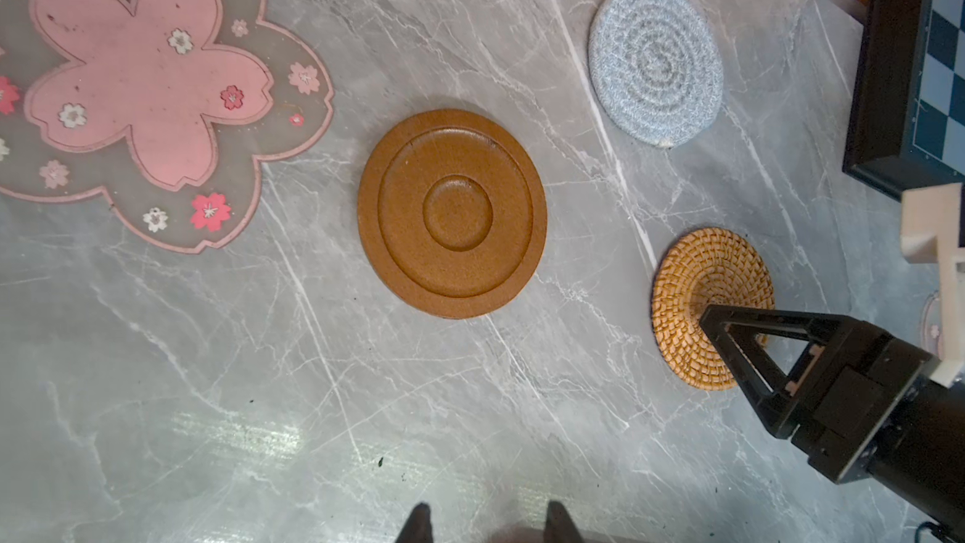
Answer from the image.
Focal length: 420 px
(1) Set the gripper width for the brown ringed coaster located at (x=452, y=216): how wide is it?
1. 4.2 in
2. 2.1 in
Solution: 1. 4.2 in
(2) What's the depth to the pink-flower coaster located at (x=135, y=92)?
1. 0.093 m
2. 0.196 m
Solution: 2. 0.196 m
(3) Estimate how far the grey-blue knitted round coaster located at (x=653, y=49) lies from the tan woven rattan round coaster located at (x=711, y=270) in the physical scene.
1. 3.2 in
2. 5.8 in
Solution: 2. 5.8 in
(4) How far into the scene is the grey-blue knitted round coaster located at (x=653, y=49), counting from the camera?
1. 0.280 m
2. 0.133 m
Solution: 1. 0.280 m
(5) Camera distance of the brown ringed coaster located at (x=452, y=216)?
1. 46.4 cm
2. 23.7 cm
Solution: 2. 23.7 cm
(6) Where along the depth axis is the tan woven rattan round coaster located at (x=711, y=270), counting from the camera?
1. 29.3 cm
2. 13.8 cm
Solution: 1. 29.3 cm
